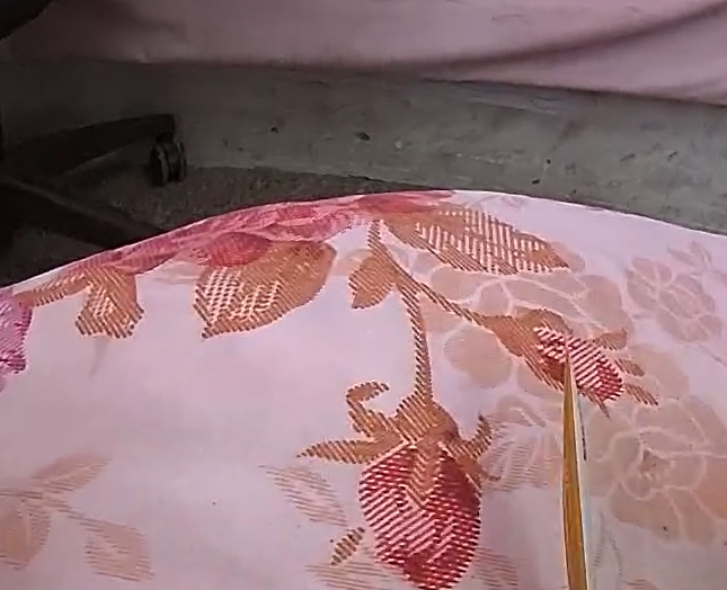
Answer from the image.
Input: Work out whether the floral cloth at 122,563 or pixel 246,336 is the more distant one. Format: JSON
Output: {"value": "pixel 246,336"}
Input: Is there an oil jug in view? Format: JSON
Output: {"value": false}
